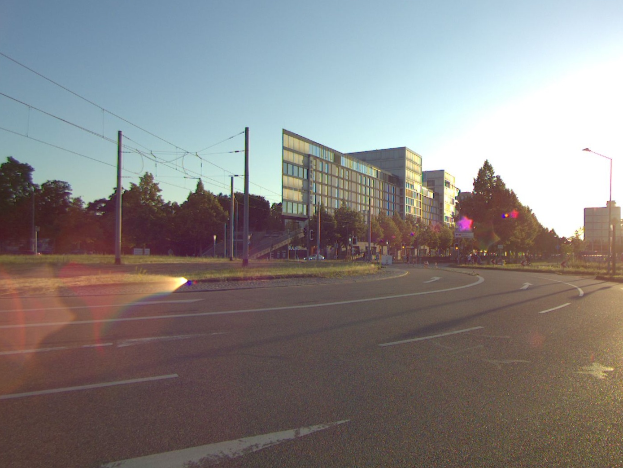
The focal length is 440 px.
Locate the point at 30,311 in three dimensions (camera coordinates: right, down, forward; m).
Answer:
(-5.64, 1.50, 9.38)

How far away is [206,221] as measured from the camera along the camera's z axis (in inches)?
2902

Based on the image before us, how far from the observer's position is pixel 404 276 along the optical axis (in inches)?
784

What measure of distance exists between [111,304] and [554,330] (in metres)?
9.21

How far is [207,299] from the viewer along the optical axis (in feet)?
36.9

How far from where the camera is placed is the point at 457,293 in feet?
44.4

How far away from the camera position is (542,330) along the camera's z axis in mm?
7563

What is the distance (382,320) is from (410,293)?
4.92 meters

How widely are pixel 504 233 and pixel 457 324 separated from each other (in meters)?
59.0

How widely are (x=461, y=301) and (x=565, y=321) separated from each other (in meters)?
2.95

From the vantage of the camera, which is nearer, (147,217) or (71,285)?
(71,285)

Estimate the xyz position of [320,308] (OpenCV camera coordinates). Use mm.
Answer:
(216, 1616, 9905)

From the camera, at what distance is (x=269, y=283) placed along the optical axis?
15.3 meters

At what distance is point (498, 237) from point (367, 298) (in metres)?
55.5

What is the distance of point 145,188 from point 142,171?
9.27 feet

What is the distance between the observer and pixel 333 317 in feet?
28.6

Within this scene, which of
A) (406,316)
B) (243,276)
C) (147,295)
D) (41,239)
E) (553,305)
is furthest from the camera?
(41,239)

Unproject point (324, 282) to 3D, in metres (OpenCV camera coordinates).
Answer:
(0.48, 1.70, 16.13)

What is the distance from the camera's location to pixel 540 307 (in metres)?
10.6

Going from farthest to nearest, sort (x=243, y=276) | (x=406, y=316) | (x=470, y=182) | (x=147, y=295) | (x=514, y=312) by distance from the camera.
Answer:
(x=470, y=182) > (x=243, y=276) > (x=147, y=295) > (x=514, y=312) > (x=406, y=316)

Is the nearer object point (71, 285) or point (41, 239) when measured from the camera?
point (71, 285)

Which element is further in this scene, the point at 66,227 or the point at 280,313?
the point at 66,227

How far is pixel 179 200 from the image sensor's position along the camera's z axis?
74040 mm
